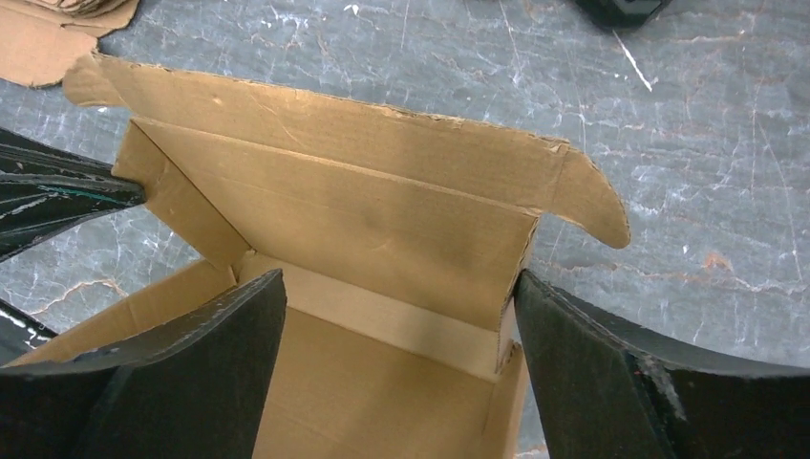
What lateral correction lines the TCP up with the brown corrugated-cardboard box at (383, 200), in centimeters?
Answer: left: 0.6
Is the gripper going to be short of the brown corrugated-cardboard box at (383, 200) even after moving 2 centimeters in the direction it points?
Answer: Yes.
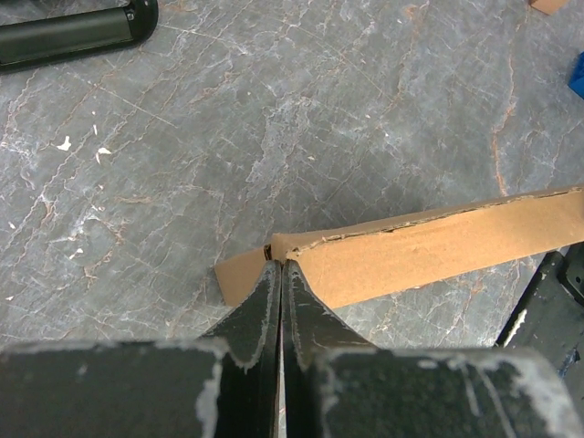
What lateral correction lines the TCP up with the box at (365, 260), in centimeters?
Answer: right: 3.5
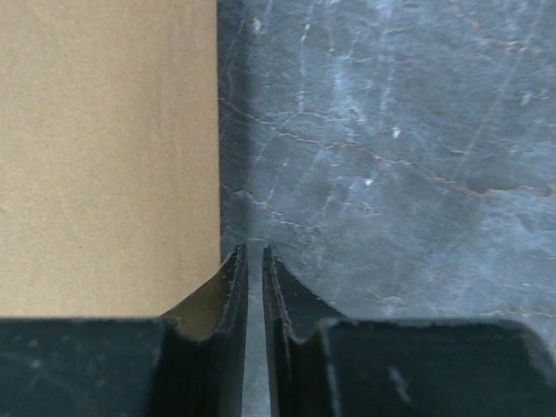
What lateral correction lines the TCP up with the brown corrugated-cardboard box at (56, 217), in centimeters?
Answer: left: 8.7
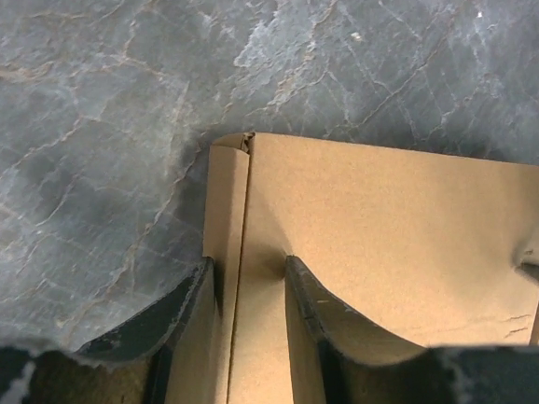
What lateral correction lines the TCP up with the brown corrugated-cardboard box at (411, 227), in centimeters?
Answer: right: 7.2
